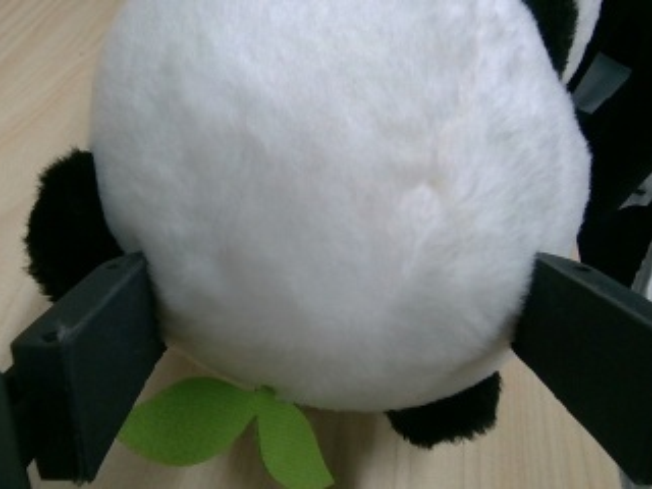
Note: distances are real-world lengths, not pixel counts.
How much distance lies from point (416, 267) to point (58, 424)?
0.192 ft

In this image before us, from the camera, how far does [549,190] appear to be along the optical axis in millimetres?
82

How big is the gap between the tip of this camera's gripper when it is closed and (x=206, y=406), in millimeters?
59

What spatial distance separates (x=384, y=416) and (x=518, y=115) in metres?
0.112

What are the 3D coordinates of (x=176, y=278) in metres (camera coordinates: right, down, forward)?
(-0.027, 0.006, 0.079)

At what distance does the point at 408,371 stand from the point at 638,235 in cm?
37.4

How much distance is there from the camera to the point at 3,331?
137 millimetres

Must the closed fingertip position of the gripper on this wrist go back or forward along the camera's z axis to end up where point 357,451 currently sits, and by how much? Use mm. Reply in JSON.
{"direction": "forward", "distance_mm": 30}

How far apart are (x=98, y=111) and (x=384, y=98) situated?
52mm

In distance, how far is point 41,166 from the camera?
0.173 meters

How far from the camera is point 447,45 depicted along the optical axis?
0.236 feet

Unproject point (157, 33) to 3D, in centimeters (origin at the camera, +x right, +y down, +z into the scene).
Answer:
(-2.8, -3.6, 7.3)

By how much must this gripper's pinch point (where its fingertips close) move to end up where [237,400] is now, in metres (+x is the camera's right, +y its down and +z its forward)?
(-0.030, 0.040, 0.019)

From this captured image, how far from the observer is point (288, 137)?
0.227 ft

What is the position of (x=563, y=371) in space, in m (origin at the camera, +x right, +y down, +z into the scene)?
(0.041, 0.022, 0.080)

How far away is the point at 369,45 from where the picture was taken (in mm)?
70

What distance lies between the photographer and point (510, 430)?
0.161 meters

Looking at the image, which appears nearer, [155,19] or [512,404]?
[155,19]

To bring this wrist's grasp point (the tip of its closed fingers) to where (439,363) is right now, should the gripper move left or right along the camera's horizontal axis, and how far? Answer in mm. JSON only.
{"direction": "right", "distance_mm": 18}

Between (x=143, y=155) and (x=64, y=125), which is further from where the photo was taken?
(x=64, y=125)

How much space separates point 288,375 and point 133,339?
0.094ft

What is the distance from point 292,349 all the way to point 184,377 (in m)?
0.074

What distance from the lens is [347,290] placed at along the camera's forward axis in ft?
0.242

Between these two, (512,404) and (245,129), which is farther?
(512,404)

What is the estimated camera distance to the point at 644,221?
1.248 ft
